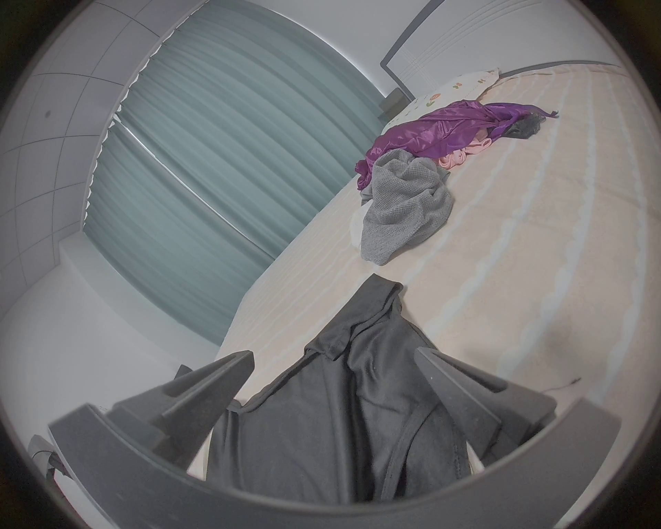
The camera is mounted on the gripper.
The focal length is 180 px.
Which would the camera see as farther away: point column 245, row 205 or point column 417, row 207?
The farther one is point column 245, row 205.

What's the distance from my viewpoint to point column 231, row 147?
It's roughly 115.6 cm from the lens.

quick q: point column 327, row 100 under 50 cm from the cam? Answer yes or no.
No.

Measure point column 417, row 207 to point column 334, row 420, straight line.
26.9 cm

If I'm looking through this camera, how far away is point column 334, row 420?
14.3 cm from the camera.

ok so point column 228, row 118 and point column 454, row 240, which one is further away from the camera in this shot
Point column 228, row 118, it's more distant.

